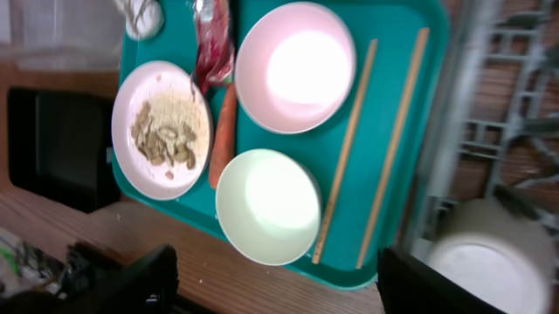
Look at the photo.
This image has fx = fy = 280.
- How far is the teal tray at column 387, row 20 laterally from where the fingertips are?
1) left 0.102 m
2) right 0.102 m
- 2
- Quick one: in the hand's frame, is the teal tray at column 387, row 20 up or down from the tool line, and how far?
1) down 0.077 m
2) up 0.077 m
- 2
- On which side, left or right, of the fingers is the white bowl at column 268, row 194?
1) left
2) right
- 1
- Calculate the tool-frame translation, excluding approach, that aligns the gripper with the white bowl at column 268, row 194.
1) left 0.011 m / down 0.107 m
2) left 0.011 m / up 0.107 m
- 1
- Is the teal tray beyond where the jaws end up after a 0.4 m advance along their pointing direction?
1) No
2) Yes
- 1
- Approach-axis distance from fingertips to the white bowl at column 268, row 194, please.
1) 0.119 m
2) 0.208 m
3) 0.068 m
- 2
